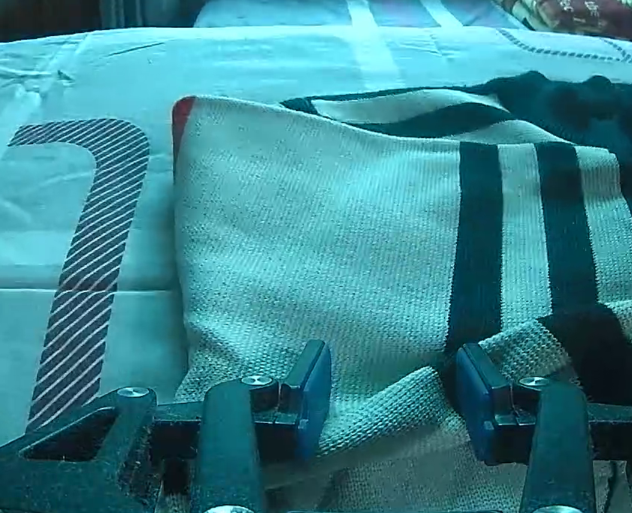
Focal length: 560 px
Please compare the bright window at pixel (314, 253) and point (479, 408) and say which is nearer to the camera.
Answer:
can't see any bright window
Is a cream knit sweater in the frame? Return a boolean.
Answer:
true
